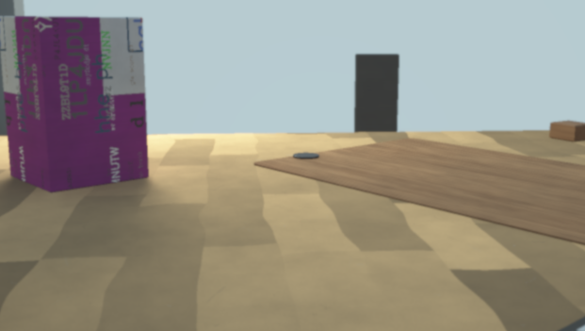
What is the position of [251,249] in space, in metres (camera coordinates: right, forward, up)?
(-0.022, 0.399, -0.046)

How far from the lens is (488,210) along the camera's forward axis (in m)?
0.47

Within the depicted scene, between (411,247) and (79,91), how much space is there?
0.27 meters

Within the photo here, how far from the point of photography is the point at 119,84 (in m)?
0.55

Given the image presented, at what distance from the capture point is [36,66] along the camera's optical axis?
0.52 meters

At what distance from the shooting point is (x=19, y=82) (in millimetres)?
545

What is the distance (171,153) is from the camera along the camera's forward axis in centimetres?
68.5

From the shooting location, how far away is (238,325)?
0.984 feet

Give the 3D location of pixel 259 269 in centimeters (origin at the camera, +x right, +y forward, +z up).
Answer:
(-1.6, 36.8, -5.2)

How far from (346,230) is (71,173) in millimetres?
220

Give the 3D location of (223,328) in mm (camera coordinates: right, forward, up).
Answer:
(-28, 297, -66)

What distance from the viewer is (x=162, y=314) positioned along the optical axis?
0.31 metres

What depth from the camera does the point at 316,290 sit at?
338 mm

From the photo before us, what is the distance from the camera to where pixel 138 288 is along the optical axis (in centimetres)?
34.3
